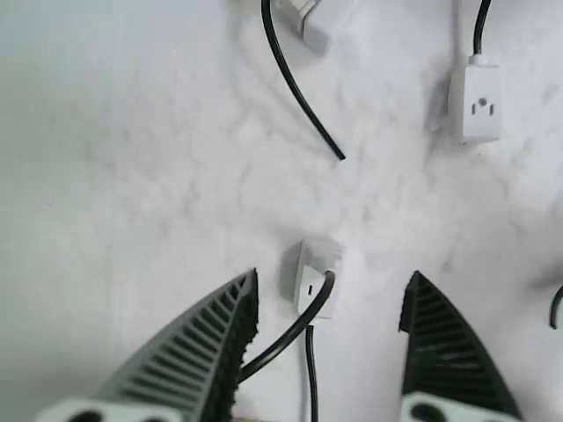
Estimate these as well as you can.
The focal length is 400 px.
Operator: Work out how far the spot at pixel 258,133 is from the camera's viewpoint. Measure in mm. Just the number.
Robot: 253
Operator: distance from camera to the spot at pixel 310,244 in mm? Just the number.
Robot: 262
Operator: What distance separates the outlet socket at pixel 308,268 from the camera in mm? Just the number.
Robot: 262
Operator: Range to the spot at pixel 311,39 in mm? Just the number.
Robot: 236
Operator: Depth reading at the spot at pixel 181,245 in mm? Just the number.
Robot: 260
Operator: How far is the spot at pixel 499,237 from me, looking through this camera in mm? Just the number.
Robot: 272
